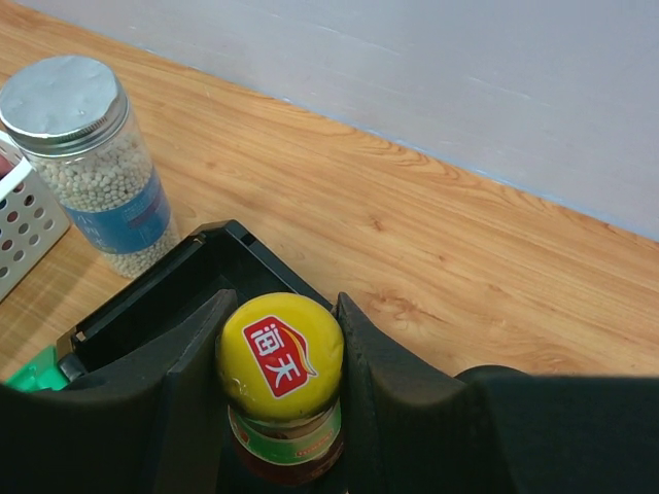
Guess how far the surface at (363,376) is from the lens.
8 cm.

Tell me if the surface at (128,271) is farther away than the surface at (202,422). Write 1 for yes and 0 for no.
1

Which of these is closer to the viewer: the surface at (157,400) or the surface at (252,172)?
The surface at (157,400).

